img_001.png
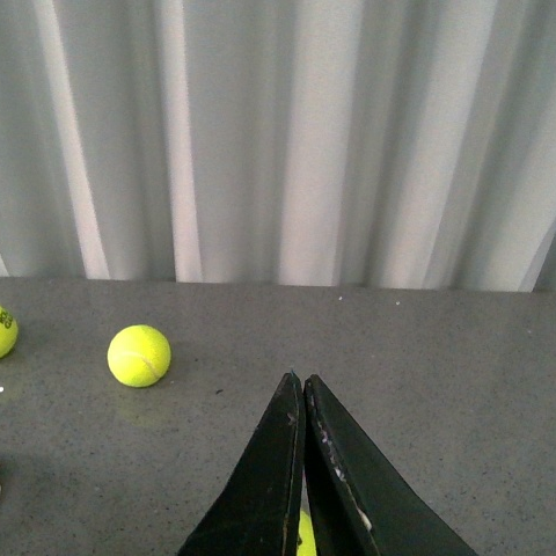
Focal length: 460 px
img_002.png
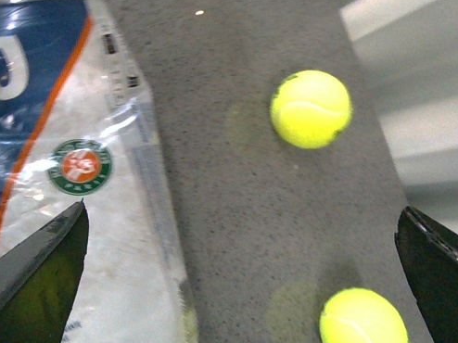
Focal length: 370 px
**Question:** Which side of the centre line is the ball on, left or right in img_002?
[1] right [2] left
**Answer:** 1

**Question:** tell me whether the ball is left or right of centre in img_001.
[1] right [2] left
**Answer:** 2

